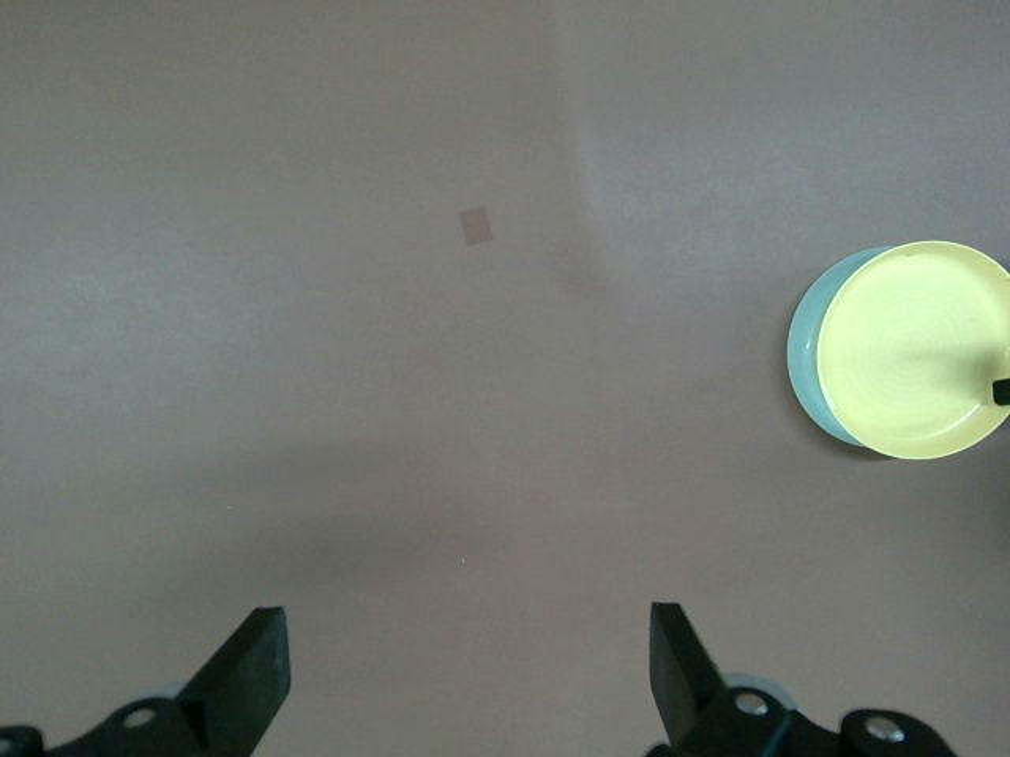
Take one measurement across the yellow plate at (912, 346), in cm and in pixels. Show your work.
Actual span ≈ 18.6 cm
Edges: (913, 243), (913, 458)
Apparent span = 458 - 243 = 215 px
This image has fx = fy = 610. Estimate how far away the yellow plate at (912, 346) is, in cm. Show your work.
Distance = focal length · actual span / apparent span = 610 · 18.6 / 215 = 52.8 cm
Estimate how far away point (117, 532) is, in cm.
56.6
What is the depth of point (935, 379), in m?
0.538
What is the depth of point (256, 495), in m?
0.562
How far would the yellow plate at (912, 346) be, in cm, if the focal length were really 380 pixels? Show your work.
Distance = focal length · actual span / apparent span = 380 · 18.6 / 215 = 32.9 cm
